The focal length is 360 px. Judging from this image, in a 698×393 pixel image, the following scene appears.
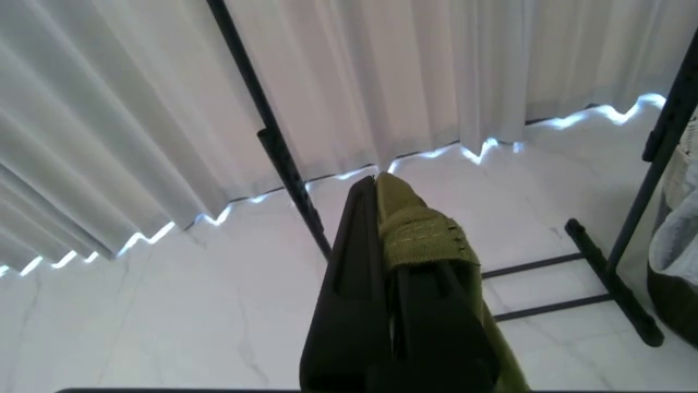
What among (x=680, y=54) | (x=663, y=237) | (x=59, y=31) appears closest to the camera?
(x=663, y=237)

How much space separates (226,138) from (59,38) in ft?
1.93

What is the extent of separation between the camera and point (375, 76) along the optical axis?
1.32 metres

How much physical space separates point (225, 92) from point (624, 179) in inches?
57.12

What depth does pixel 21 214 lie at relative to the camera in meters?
1.47

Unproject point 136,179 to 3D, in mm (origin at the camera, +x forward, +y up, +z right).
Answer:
(1426, 74, -868)

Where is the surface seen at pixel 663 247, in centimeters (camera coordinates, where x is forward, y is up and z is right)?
(66.8, -9.4, 59.7)

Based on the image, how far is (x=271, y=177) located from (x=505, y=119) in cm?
101.9

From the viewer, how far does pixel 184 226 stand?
162.2 cm

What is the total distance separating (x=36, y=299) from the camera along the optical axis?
5.064 ft

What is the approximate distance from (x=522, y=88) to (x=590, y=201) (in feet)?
1.52

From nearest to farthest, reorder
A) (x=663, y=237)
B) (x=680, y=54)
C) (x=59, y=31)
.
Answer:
(x=663, y=237) → (x=59, y=31) → (x=680, y=54)

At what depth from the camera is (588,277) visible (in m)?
1.02

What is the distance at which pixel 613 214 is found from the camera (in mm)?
1147

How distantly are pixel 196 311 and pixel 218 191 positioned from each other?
552 millimetres

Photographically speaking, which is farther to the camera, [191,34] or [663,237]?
[191,34]

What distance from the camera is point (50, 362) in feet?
4.21

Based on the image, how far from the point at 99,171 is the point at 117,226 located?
30.6 centimetres

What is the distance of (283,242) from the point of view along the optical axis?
142.5 centimetres

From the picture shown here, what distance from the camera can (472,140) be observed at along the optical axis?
1.47m

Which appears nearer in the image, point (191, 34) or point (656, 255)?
point (656, 255)

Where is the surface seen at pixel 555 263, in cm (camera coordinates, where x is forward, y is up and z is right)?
(107.3, -20.1, 63.0)

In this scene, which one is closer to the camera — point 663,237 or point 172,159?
point 663,237
